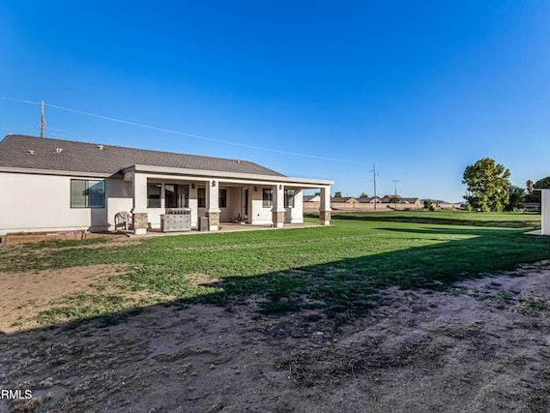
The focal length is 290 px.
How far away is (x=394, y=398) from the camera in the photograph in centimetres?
224

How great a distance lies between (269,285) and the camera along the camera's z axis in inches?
217

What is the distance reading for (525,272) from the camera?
6.95 meters

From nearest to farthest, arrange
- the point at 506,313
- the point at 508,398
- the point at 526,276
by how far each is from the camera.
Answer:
the point at 508,398
the point at 506,313
the point at 526,276

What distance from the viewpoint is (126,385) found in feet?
7.93

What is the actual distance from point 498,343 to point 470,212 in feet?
153

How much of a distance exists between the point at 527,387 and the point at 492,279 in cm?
472

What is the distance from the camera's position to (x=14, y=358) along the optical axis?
289 cm

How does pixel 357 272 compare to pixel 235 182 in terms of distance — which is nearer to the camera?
pixel 357 272

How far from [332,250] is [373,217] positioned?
24640 mm

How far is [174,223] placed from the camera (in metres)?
14.8

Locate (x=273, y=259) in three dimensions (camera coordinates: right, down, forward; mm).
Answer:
(-61, 1520, 8171)

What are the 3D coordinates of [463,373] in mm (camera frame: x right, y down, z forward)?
(1700, 1512, 2603)

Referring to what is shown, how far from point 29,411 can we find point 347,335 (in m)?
3.00

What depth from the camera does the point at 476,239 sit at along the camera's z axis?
13752mm

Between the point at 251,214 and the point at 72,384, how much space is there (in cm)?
1742

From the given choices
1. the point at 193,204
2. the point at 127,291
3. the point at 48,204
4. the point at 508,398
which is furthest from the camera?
the point at 193,204

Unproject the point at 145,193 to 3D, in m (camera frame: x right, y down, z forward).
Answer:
(-6.23, -0.60, 13.70)

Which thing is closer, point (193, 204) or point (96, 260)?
point (96, 260)

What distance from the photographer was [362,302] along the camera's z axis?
4602 mm

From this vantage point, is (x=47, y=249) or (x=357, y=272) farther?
(x=47, y=249)

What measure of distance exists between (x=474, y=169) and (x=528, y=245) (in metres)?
40.6

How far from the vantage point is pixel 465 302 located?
471cm
